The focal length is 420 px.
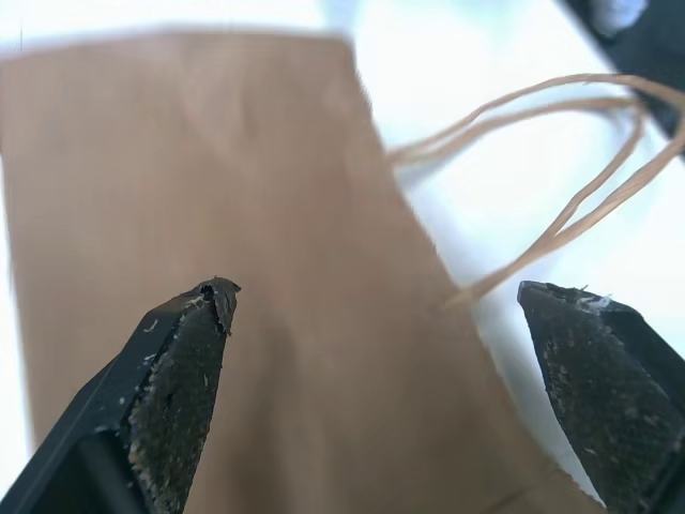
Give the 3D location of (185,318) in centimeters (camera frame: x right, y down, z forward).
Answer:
(-2.8, 1.1, 7.6)

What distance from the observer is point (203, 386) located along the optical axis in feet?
0.268

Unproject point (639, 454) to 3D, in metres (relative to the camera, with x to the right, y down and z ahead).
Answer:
(0.045, 0.030, 0.063)

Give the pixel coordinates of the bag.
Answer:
[193,161]

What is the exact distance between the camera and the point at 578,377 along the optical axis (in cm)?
7.8

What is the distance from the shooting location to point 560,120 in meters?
0.180

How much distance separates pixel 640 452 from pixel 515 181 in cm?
13.4

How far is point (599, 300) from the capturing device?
78mm

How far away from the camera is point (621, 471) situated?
6.7 centimetres

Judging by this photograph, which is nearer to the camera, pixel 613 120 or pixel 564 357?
pixel 564 357

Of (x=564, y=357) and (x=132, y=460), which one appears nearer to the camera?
(x=132, y=460)

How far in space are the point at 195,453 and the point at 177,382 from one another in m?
0.016

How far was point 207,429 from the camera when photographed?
8.3 cm

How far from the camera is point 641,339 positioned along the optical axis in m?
0.067

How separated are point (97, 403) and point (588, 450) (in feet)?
0.269

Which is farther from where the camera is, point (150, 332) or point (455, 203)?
point (455, 203)

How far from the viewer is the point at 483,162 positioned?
0.186 m

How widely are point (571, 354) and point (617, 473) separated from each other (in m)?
0.021
